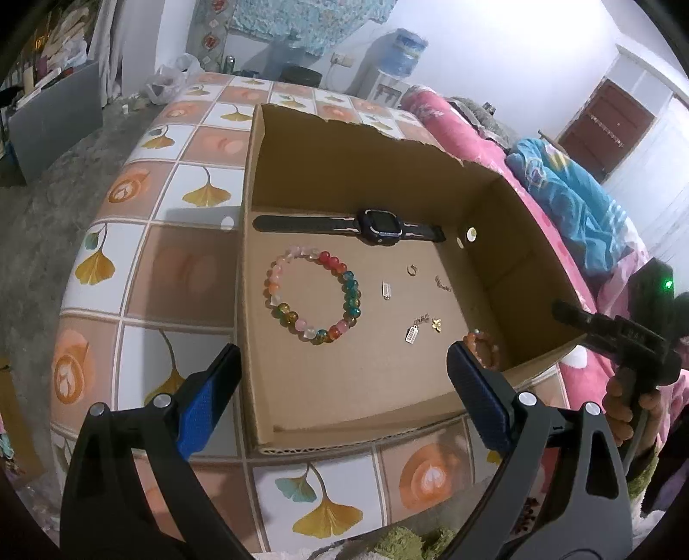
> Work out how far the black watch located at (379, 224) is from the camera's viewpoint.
Depth: 28.0 cm.
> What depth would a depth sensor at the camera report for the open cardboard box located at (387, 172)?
25.5 cm from the camera.
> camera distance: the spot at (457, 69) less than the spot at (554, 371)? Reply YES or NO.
NO
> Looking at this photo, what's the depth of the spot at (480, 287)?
About 30.8 cm.
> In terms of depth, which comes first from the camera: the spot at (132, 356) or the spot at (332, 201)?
The spot at (132, 356), it seems.
